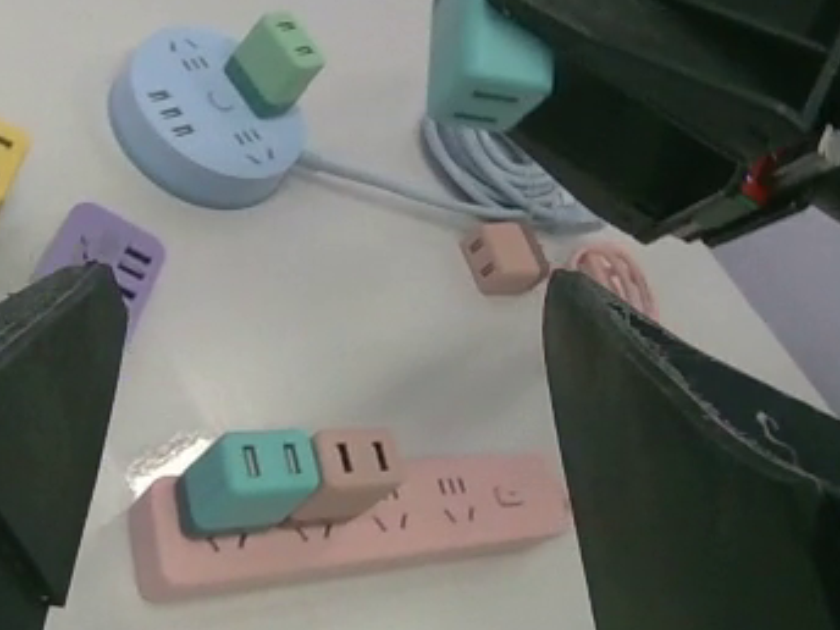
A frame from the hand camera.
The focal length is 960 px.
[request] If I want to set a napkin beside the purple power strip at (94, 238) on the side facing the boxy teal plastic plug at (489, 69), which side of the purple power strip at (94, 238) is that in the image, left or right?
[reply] right
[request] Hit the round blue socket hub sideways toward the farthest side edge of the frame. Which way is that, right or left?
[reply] right
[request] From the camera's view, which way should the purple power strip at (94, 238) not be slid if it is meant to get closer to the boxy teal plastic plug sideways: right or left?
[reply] left
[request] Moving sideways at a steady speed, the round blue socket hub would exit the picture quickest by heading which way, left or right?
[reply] left
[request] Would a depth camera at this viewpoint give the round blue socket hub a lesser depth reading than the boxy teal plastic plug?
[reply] no
